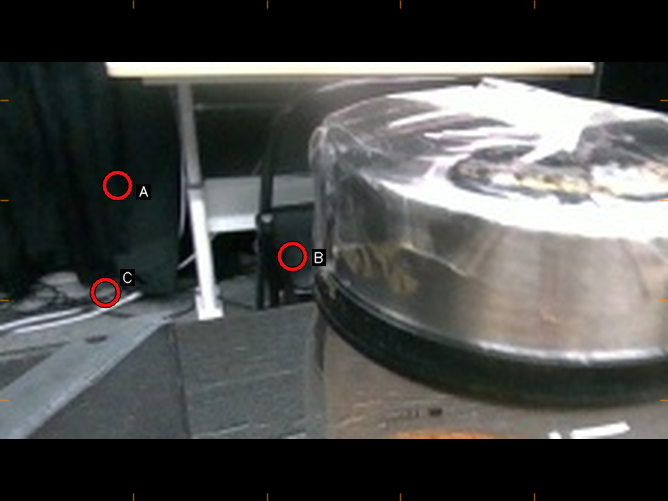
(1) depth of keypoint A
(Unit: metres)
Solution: about 1.95 m
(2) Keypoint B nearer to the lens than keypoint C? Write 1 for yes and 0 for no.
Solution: 1
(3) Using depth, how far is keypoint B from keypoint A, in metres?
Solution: about 0.92 m
